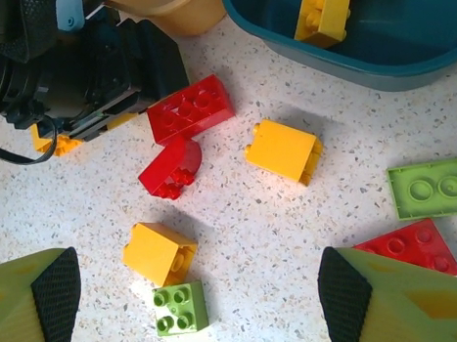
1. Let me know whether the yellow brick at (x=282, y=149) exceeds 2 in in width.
no
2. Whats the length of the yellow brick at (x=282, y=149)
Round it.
2 in
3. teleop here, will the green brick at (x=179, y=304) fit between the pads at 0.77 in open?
no
